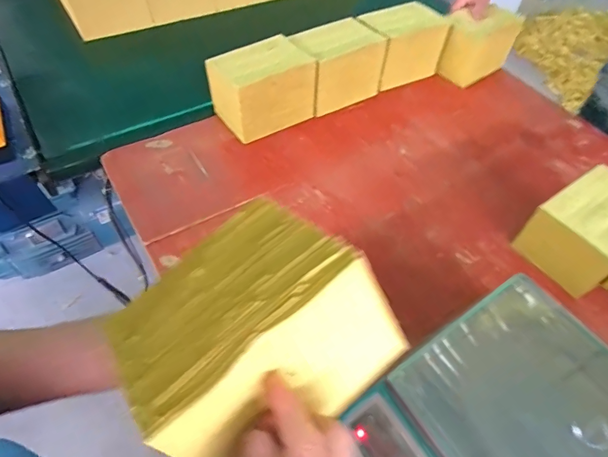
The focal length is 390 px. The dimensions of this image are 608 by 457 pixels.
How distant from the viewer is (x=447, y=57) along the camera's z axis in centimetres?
83.4

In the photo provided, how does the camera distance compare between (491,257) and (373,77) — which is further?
(373,77)

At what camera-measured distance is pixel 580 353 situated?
403mm

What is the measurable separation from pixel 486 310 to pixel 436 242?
18.9 centimetres

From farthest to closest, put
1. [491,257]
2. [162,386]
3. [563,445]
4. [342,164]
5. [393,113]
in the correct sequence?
1. [393,113]
2. [342,164]
3. [491,257]
4. [563,445]
5. [162,386]

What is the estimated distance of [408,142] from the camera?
0.733m

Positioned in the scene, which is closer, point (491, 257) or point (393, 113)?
point (491, 257)

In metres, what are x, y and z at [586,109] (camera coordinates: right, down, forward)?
(0.716, -0.303, 0.982)

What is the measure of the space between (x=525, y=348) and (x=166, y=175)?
58.5 centimetres

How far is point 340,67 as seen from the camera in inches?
28.70

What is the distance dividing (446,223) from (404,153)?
0.531 feet

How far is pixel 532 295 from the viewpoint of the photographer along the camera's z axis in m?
0.444

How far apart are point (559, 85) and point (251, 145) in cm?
238.9

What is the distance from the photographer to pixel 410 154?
719mm

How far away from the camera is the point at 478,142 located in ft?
2.491

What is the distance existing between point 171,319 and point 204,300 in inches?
1.04

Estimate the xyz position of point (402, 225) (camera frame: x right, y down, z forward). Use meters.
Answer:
(0.159, -0.005, 0.628)

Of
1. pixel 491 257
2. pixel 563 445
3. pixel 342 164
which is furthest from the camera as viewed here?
pixel 342 164

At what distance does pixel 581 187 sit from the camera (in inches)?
22.46

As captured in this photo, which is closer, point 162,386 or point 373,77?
point 162,386

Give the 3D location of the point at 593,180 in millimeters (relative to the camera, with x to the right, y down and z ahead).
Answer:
(434, -72, 580)

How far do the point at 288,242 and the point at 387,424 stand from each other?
234 millimetres

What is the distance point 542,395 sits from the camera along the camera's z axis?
0.397 meters
